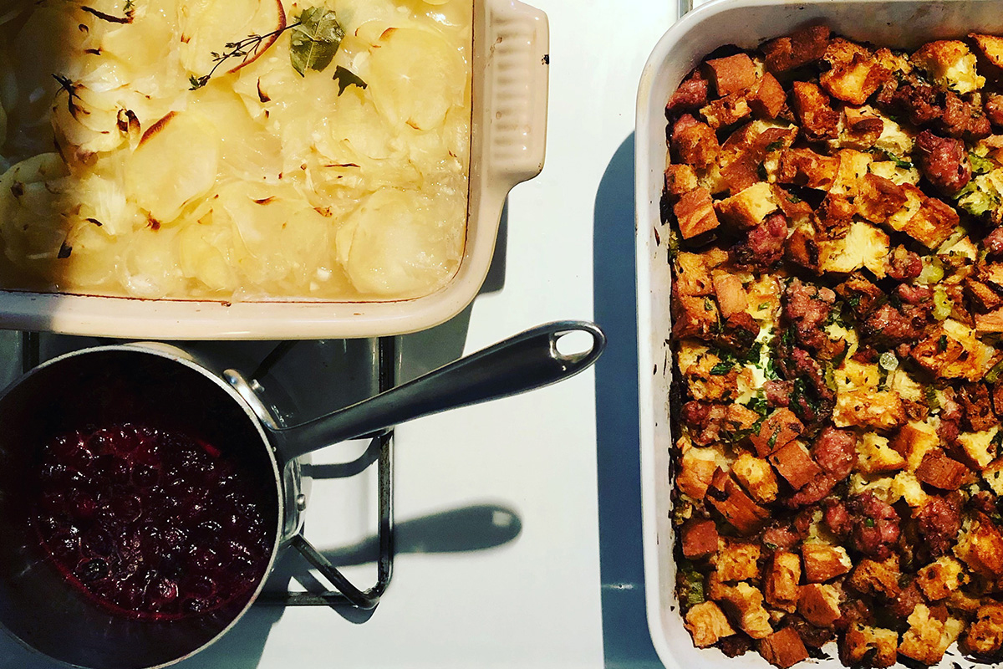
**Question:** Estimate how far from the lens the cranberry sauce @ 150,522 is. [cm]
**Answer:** 63.1 centimeters

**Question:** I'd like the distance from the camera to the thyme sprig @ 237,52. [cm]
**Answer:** 65.3 centimeters

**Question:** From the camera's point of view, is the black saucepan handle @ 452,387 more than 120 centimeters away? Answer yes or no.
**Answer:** No

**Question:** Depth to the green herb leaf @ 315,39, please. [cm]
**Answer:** 65.6 centimeters

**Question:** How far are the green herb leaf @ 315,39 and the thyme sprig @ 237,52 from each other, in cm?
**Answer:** 4.1 centimeters

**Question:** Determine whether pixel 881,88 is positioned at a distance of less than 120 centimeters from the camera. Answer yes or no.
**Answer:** Yes

